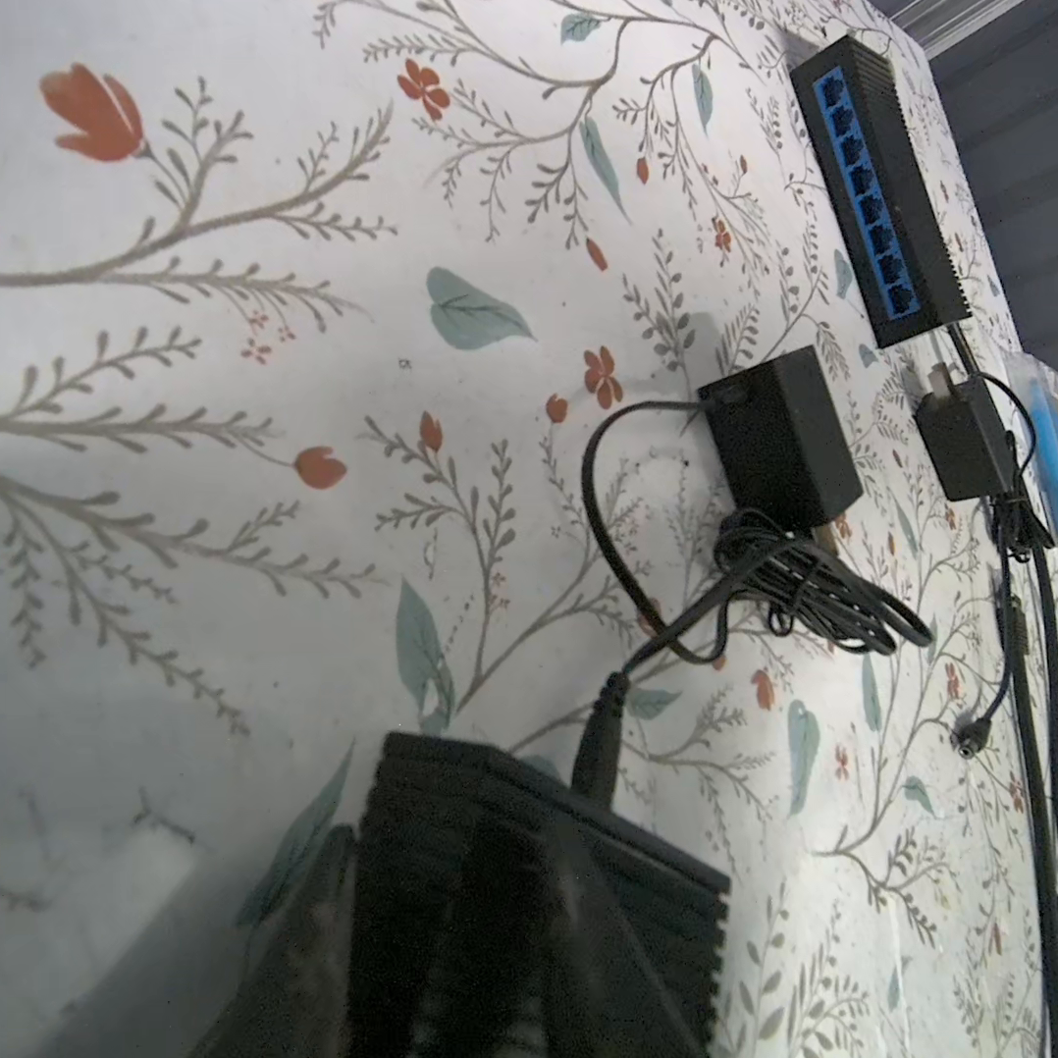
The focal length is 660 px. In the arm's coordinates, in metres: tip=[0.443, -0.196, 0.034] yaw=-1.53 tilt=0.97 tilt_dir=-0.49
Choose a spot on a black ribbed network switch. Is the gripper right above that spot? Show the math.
Black ribbed network switch: pixel (842, 79)
Going straight down, the gripper lands at: (442, 869)
Offset right in the picture ≈ 0.242 m
Offset up in the picture ≈ 0.295 m
Picture right, in the arm's axes = (cos(yaw), sin(yaw)) = (cos(-1.53), sin(-1.53)) = (0.041, -0.999)
Picture up, in the arm's axes = (-sin(yaw), cos(yaw)) = (0.999, 0.041)
Move = offset right × picture right + offset up × picture up = 0.242 × (0.041, -0.999) + 0.295 × (0.999, 0.041) = (0.305, -0.230) m
Target = tip + move = (0.443, -0.196) + (0.305, -0.230) = (0.748, -0.426) m
Length of the move = √(0.305² + (-0.230)²) = 0.382 m
Lined up (within 0.02 m)? 0.382 ≥ 0.02, so no
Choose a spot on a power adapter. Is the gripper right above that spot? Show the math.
Power adapter: pixel (770, 410)
Going straight down, the gripper lands at: (442, 869)
Offset right in the picture ≈ 0.122 m
Offset up in the picture ≈ 0.100 m
Picture right, in the arm's axes = (cos(yaw), sin(yaw)) = (cos(-1.53), sin(-1.53)) = (0.041, -0.999)
Picture up, in the arm's axes = (-sin(yaw), cos(yaw)) = (0.999, 0.041)
Move = offset right × picture right + offset up × picture up = 0.122 × (0.041, -0.999) + 0.100 × (0.999, 0.041) = (0.105, -0.118) m
Target = tip + move = (0.443, -0.196) + (0.105, -0.118) = (0.548, -0.314) m
Length of the move = √(0.105² + (-0.118)²) = 0.158 m
Lined up (within 0.02 m)? 0.158 ≥ 0.02, so no
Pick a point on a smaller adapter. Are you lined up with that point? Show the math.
Smaller adapter: pixel (960, 427)
Going straight down, the gripper lands at: (442, 869)
Offset right in the picture ≈ 0.328 m
Offset up in the picture ≈ 0.148 m
Picture right, in the arm's axes = (cos(yaw), sin(yaw)) = (cos(-1.53), sin(-1.53)) = (0.041, -0.999)
Picture up, in the arm's axes = (-sin(yaw), cos(yaw)) = (0.999, 0.041)
Move = offset right × picture right + offset up × picture up = 0.328 × (0.041, -0.999) + 0.148 × (0.999, 0.041) = (0.161, -0.322) m
Target = tip + move = (0.443, -0.196) + (0.161, -0.322) = (0.604, -0.518) m
Length of the move = √(0.161² + (-0.322)²) = 0.360 m
Lined up (within 0.02 m)? 0.360 ≥ 0.02, so no
